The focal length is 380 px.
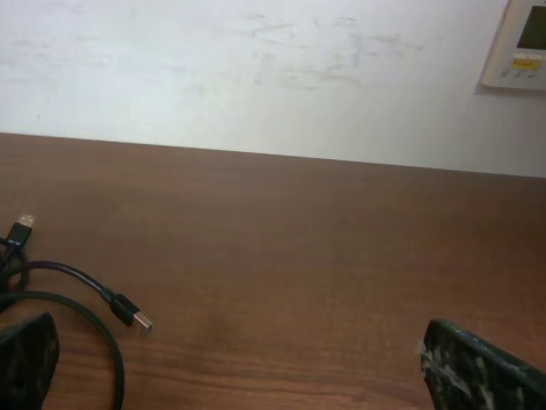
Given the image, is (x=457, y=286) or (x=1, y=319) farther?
(x=457, y=286)

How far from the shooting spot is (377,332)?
32.5cm

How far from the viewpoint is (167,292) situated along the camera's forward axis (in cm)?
33.4

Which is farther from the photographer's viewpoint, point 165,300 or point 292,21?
point 292,21

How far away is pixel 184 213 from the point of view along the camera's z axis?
450 mm

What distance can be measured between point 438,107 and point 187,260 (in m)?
0.452

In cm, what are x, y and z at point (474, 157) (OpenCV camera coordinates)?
(32.7, -7.7, 63.7)

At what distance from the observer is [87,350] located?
273 mm

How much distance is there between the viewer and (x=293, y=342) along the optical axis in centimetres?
30.5

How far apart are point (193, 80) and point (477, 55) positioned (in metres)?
0.413

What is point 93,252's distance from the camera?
36.8cm

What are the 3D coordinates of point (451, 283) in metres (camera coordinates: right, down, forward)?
(0.179, 0.079, 0.393)

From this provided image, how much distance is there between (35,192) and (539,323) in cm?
56.5

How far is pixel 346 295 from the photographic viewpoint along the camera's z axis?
360 mm

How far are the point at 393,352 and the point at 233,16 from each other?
46.3 cm

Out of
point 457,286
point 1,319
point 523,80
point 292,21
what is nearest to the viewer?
point 1,319

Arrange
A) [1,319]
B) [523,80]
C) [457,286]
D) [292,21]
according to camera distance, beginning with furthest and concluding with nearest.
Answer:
[523,80]
[292,21]
[457,286]
[1,319]

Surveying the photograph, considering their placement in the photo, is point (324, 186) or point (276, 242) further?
point (324, 186)

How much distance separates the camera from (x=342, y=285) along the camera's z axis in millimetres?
373

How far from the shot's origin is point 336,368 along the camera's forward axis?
0.289 metres

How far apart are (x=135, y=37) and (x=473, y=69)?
0.494 metres

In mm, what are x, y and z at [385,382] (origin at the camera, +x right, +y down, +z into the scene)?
(82, 131, 284)

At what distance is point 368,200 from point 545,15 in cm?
33.4
